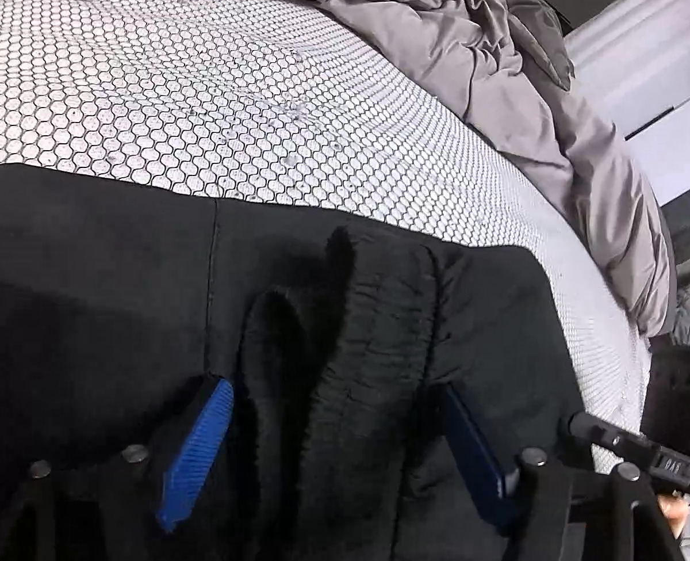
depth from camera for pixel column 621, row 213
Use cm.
50.0

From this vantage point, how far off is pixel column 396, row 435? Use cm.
12.2

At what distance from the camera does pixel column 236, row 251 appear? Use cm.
14.7

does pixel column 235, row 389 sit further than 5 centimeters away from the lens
Yes.

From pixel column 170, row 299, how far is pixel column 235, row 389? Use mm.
43

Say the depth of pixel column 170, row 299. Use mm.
127

